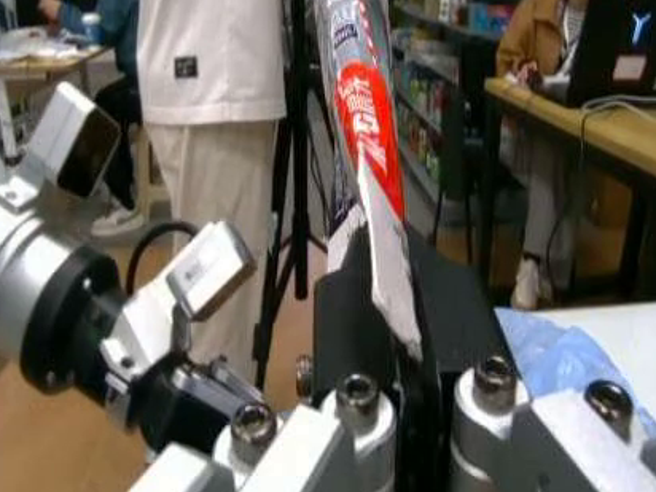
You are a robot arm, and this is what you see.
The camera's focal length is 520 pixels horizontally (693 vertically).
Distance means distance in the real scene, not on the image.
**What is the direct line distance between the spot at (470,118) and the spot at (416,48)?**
158 centimetres

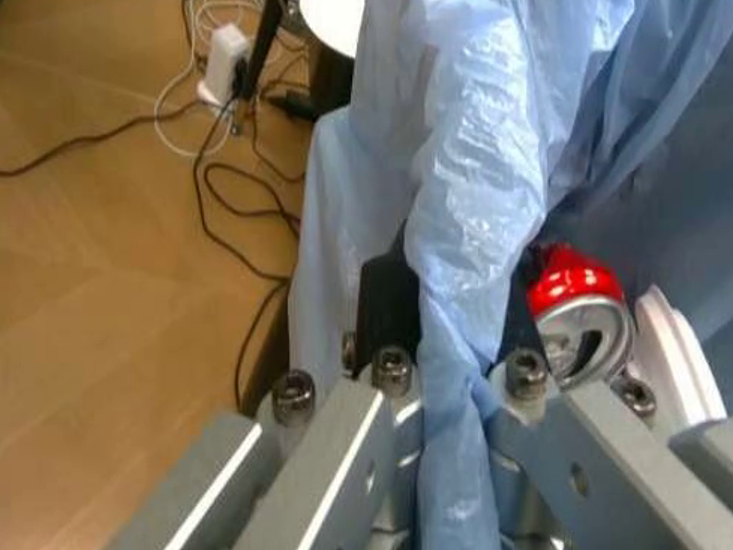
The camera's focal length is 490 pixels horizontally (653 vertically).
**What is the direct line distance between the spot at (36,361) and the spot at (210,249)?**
35 centimetres

